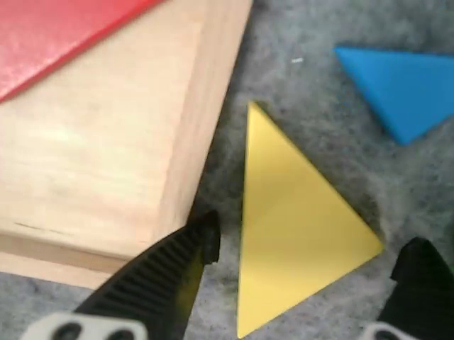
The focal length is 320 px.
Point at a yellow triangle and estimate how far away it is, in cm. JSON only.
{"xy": [291, 226], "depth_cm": 10.7}
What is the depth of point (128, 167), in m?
0.105
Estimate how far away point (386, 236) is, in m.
0.118
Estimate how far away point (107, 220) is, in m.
0.115
